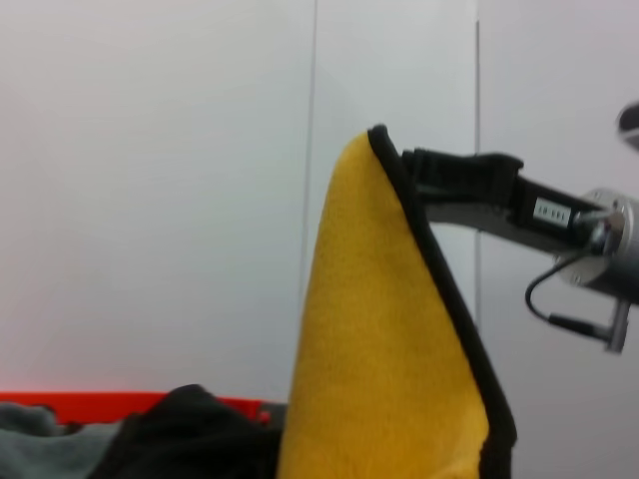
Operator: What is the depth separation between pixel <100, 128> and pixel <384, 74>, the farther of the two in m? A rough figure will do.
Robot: 0.26
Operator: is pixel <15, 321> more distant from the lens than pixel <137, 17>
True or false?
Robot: false
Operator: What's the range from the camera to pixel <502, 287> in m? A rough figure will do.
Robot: 0.88
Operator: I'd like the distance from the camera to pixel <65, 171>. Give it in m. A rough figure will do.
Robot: 0.49
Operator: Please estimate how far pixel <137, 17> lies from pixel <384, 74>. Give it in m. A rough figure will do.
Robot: 0.34
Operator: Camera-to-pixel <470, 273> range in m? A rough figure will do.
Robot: 0.89
